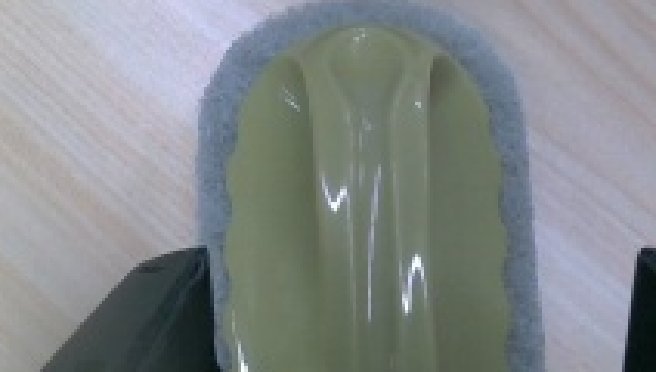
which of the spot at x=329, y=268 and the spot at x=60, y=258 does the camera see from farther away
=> The spot at x=60, y=258.
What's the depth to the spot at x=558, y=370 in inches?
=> Approx. 6.8 inches.
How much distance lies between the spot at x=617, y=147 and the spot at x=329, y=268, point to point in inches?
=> Approx. 4.1 inches.
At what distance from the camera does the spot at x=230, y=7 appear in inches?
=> Approx. 7.6 inches.
